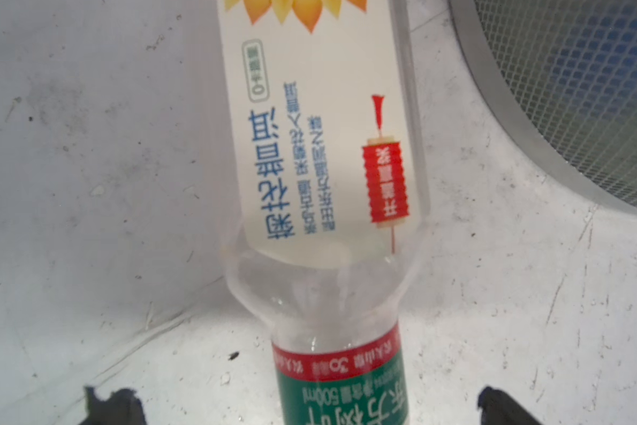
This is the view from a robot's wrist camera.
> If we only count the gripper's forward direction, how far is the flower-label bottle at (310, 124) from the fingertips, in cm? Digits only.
1.9
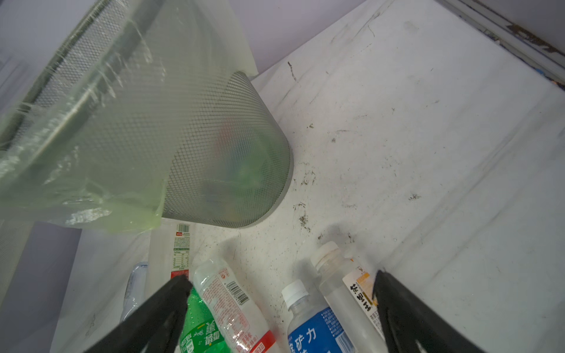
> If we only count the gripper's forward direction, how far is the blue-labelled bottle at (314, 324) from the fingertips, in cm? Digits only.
6.1
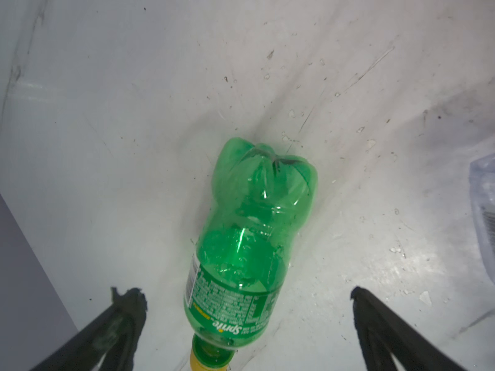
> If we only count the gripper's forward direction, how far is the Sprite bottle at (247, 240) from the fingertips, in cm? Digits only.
2.8
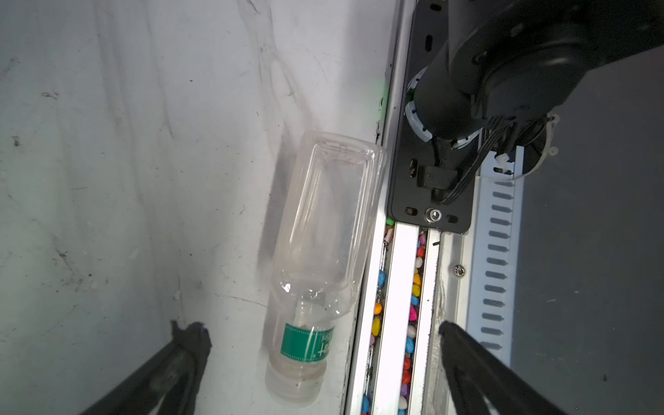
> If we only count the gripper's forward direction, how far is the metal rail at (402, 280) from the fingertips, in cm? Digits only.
8.8
